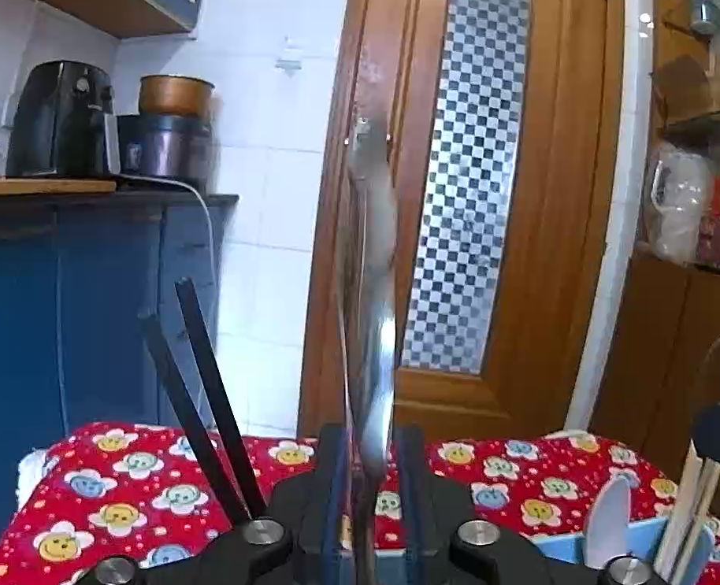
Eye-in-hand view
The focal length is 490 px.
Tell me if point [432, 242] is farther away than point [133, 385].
Yes
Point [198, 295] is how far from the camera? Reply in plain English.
It's roughly 134.2 centimetres from the lens.
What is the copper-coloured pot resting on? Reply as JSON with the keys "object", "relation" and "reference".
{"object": "copper-coloured pot", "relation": "on top of", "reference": "dark rounded appliance on the counter"}
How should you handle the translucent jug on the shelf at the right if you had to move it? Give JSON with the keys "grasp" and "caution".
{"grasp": "hold it firmly by the handle and keep it upright", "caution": "move slowly in case it is fragile or has liquid inside, and avoid bumping nearby items"}
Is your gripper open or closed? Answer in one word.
Closed
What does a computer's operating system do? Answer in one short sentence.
It manages the computer's hardware and lets other programs run.
